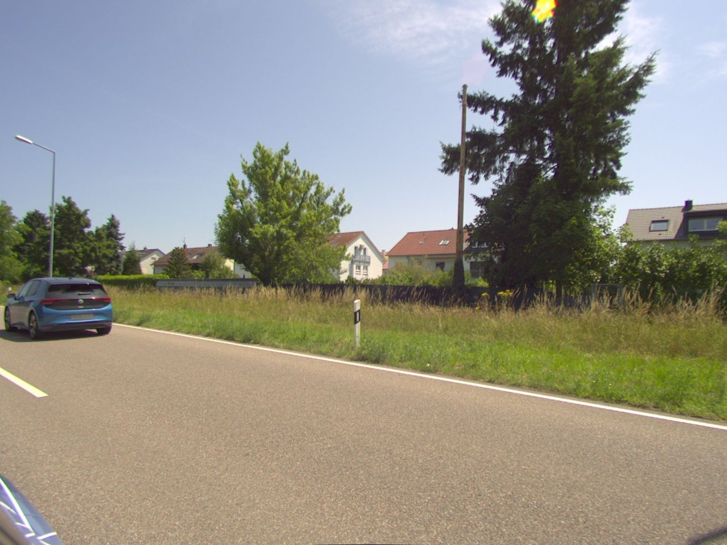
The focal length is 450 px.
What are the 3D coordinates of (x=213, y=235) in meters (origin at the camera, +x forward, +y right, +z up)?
(30.45, -10.00, 2.39)

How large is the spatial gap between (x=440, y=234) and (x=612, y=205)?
42.7 meters

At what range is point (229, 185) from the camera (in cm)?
3234

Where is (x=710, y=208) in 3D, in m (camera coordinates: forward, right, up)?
(42.47, 32.88, 5.86)

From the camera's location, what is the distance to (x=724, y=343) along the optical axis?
7976mm

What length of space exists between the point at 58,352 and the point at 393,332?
300 inches

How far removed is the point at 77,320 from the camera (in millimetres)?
10347

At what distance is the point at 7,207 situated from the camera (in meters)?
65.0

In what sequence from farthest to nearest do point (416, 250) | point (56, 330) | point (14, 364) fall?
1. point (416, 250)
2. point (56, 330)
3. point (14, 364)

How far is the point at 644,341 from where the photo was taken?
884 cm

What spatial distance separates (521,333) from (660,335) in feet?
8.96

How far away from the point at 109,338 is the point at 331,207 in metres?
21.9

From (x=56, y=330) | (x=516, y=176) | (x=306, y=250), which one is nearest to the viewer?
(x=56, y=330)

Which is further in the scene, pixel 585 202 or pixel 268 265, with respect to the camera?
pixel 268 265

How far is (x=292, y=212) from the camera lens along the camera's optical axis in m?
30.8

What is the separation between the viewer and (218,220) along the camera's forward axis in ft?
109

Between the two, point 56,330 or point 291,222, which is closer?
point 56,330

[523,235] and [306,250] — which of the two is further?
[306,250]

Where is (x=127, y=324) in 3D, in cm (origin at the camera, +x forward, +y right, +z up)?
(1119, -578, -124)

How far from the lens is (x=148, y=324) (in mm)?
14577

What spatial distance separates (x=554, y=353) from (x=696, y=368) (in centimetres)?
239

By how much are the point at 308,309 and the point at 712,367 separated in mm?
12006

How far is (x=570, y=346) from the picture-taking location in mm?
9207
